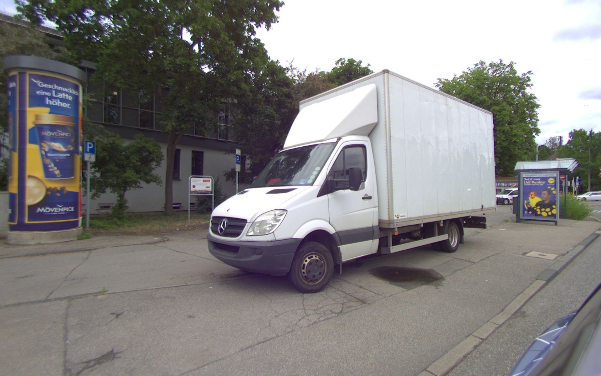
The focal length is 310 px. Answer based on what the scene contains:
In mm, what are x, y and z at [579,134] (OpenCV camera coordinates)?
(59943, -10143, 65834)

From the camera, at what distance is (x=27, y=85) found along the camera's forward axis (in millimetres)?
7118

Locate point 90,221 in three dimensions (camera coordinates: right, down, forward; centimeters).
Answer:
(-761, 132, 1148)

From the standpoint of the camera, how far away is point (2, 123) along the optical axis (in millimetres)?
8378

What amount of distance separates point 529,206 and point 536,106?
104ft

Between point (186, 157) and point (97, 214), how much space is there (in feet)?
18.0

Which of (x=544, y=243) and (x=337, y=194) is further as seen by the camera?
(x=544, y=243)

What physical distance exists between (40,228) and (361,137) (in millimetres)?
7490

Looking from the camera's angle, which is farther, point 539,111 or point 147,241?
point 539,111

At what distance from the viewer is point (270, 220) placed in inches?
160

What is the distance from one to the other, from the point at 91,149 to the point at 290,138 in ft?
26.1

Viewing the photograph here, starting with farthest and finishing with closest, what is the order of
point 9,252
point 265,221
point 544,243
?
point 544,243
point 9,252
point 265,221

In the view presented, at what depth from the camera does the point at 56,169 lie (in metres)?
7.38

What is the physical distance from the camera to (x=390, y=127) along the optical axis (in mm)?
5259

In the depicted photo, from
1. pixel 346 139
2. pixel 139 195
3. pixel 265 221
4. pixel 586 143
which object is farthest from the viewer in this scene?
pixel 586 143

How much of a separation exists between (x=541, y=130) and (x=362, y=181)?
47.0 metres

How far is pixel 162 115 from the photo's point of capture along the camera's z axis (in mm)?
11986

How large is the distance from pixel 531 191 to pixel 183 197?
17597mm

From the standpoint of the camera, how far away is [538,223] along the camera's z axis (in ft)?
42.2

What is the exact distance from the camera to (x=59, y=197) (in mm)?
7445

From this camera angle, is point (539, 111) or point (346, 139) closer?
point (346, 139)

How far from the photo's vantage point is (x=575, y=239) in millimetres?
9238

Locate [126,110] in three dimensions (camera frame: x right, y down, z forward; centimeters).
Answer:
(-872, -366, 1593)
